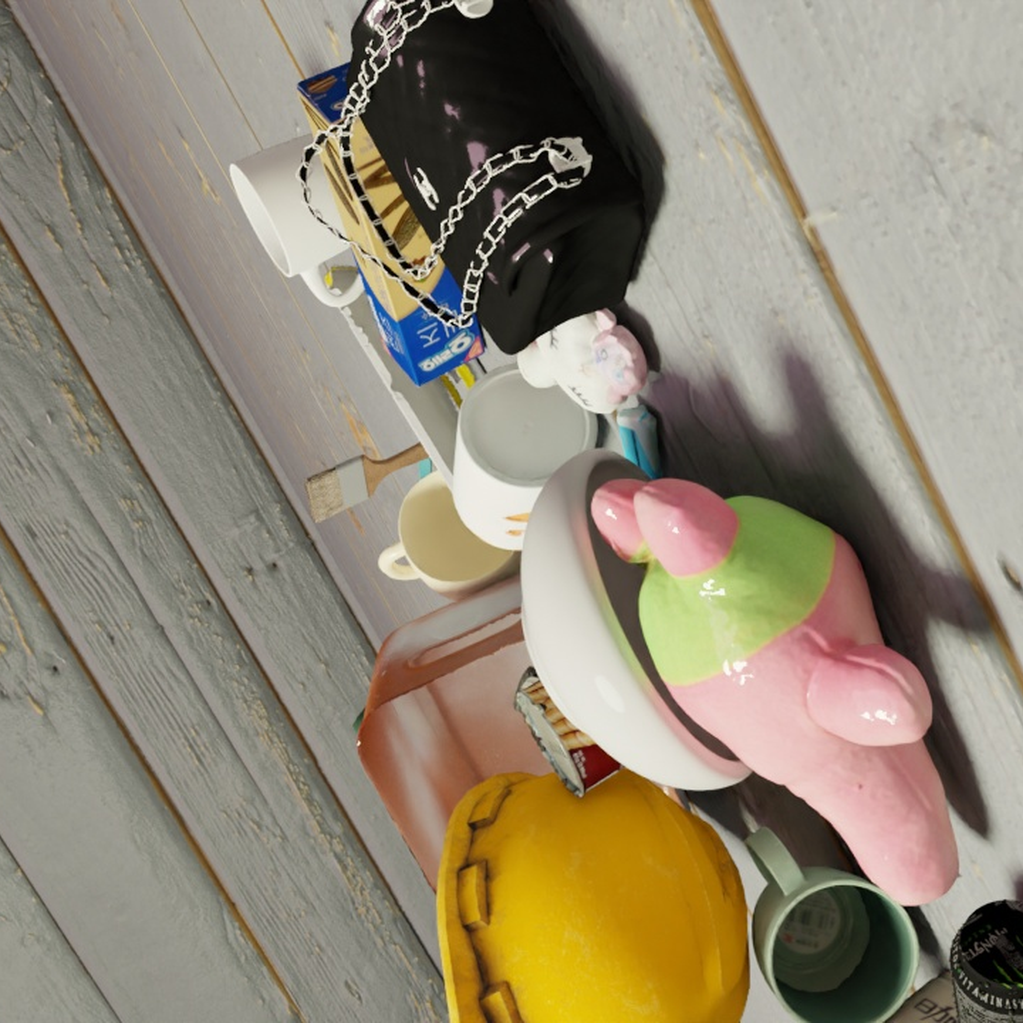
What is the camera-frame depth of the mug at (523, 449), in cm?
78.6
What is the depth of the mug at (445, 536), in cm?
101.3
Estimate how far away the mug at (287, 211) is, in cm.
88.8
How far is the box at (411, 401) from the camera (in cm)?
94.5
